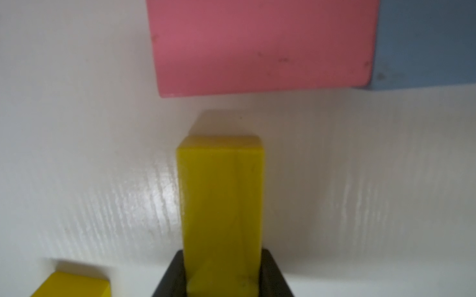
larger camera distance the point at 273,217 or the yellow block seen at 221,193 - The point at 273,217.
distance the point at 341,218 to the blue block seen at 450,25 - 3 in.
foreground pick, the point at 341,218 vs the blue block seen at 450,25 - The blue block seen at 450,25.
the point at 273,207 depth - 4 in.
